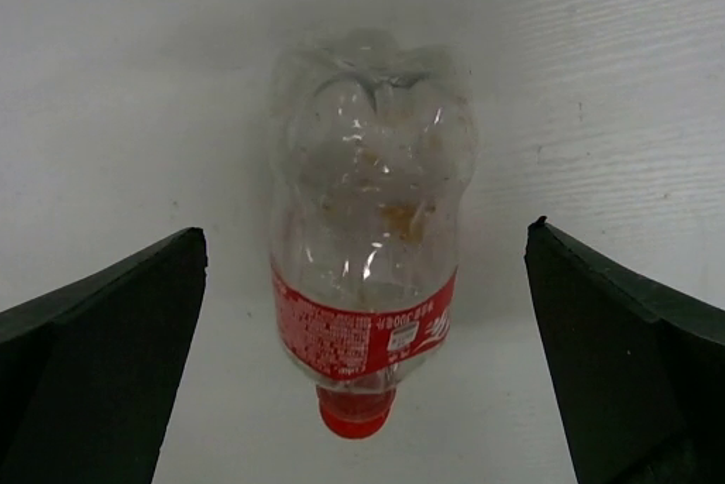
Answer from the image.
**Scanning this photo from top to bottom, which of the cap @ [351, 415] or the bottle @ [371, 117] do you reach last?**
the cap

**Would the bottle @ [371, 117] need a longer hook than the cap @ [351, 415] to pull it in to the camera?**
no

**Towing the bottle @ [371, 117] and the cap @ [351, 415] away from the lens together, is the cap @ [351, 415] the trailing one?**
no

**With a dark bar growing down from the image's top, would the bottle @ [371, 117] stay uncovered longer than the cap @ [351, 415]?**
no

